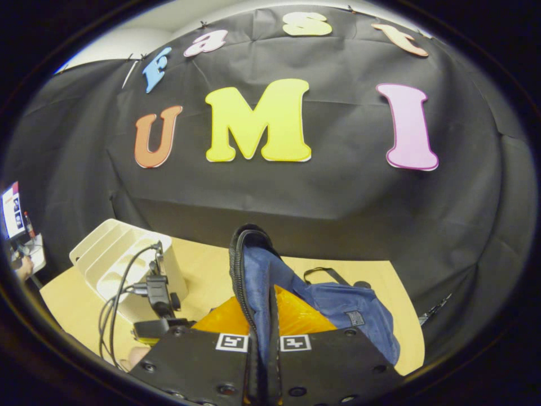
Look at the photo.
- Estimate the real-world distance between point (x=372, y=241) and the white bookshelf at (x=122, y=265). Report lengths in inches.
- Around 26.5 inches, point to point.
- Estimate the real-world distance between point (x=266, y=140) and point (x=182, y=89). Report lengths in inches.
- Around 18.6 inches, point to point.
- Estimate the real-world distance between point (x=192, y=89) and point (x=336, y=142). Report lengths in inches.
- Around 23.1 inches, point to point.
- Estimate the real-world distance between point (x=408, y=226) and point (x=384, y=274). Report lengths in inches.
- Around 7.5 inches, point to point.
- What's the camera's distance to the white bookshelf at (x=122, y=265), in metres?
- The white bookshelf at (x=122, y=265) sits about 0.251 metres away.
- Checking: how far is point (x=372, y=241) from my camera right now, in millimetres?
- Around 496 millimetres.
